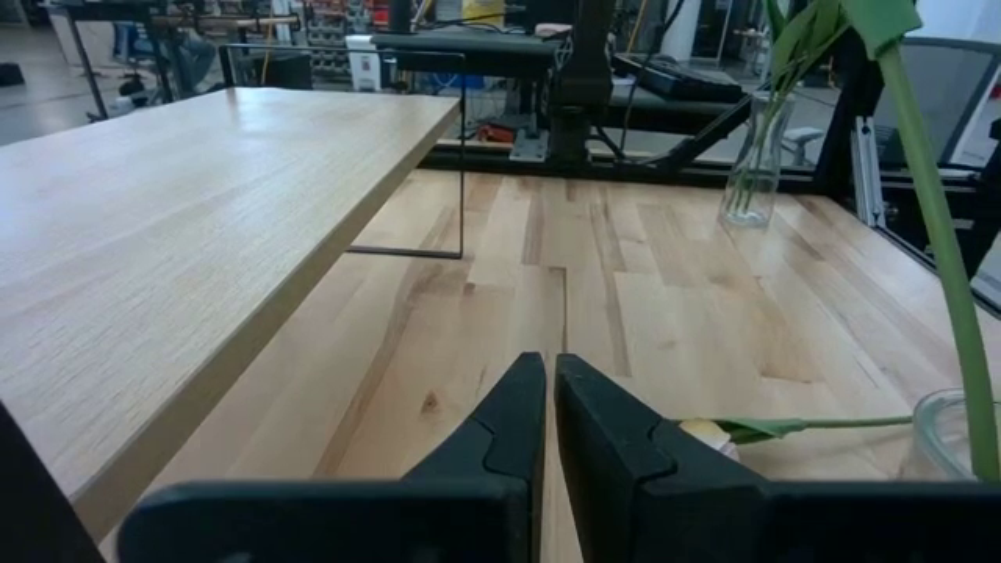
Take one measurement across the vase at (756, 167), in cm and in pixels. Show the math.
True size ≈ 13.1 cm
Edges: (742, 225), (772, 105)
Size in pixels = √((772 - 742)² + (225 - 105)²) = 124 px
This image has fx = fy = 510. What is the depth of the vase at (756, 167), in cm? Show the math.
Depth = focal length · true size / size in pixels = 510 · 13.1 / 124 = 53.9 cm
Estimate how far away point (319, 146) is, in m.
0.271
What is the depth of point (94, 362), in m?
0.109
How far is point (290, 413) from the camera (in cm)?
29.1
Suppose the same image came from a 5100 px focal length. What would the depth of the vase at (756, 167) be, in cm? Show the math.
Depth = focal length · true size / size in pixels = 5100 · 13.1 / 124 = 538.8 cm
